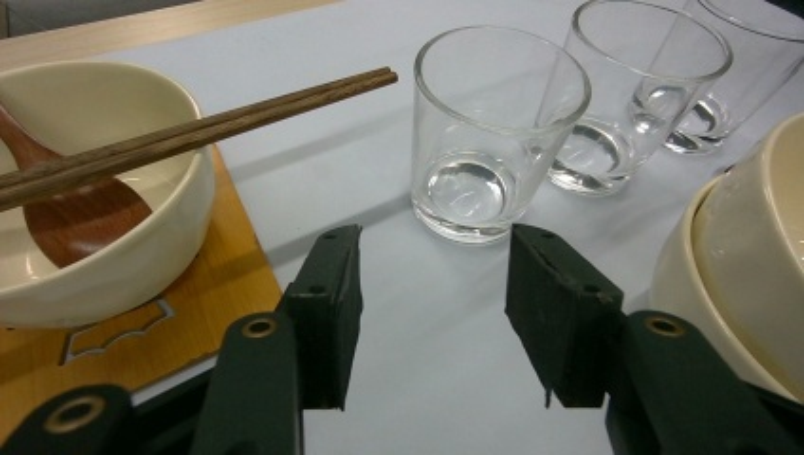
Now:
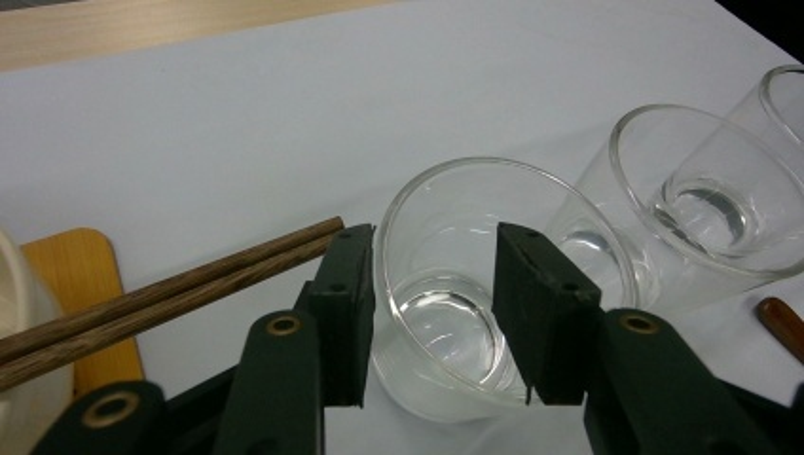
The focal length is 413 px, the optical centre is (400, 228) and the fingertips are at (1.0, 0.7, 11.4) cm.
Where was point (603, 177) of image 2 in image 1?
[582, 48]
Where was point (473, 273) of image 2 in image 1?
[490, 150]
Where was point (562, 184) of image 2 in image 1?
[551, 46]
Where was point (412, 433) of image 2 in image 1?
[446, 252]
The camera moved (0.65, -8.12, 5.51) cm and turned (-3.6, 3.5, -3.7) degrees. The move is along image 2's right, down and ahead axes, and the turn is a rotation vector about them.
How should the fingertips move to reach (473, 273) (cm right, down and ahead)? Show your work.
Match in image 1: (490, 150)
Lens distortion: small
With the camera's turn undone = (490, 150) rotated by (3.6, -3.5, 3.7) degrees = (471, 129)
Shift in y = 129 − 273 = -144 px
Pixels from centre = 129 − 228 = -99 px
Depth = (focal length × move down − pixels from centre × move ahead) / shift = (413 × (-8.12) − (-99) × 5.51) / (-144) = (-3353.56 − (-545.49)) / (-144) = -2808.07 / (-144) = 19.5 cm
Right of the camera = (x − centre x) × depth / focal length = (473 − 400) × 19.5 / 413 = 3.4 cm
Down from the camera = (y − centre y) × depth / focal length = (273 − 228) × 19.5 / 413 = 2.1 cm
From the fingertips = (right, down, depth) − fingertips = (3.4, 2.1, 19.5) − (1.0, 0.7, 11.4) = (2.4, 1.4, 8.1) cm
Is that point where the fingertips would close? no
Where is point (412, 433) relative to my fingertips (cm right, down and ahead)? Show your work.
Match in image 1: (446, 252)
Lens distortion: small
With the camera's turn undone = (446, 252) rotated by (3.6, -3.5, 3.7) degrees = (420, 228)
Shift in y = 228 − 433 = -205 px
Pixels from centre = 228 − 228 = 0 px
Depth = (focal length × move down − pixels from centre × move ahead) / shift = (413 × (-8.12) − 0 × 5.51) / (-205) = (-3353.56 − 0) / (-205) = -3353.56 / (-205) = 16.4 cm
Right of the camera = (x − centre x) × depth / focal length = (412 − 400) × 16.4 / 413 = 0.5 cm
Down from the camera = (y − centre y) × depth / focal length = (433 − 228) × 16.4 / 413 = 8.1 cm
From the fingertips = (right, down, depth) − fingertips = (0.5, 8.1, 16.4) − (1.0, 0.7, 11.4) = (-0.5, 7.4, 5.0) cm
Is that point where the fingertips would close? no
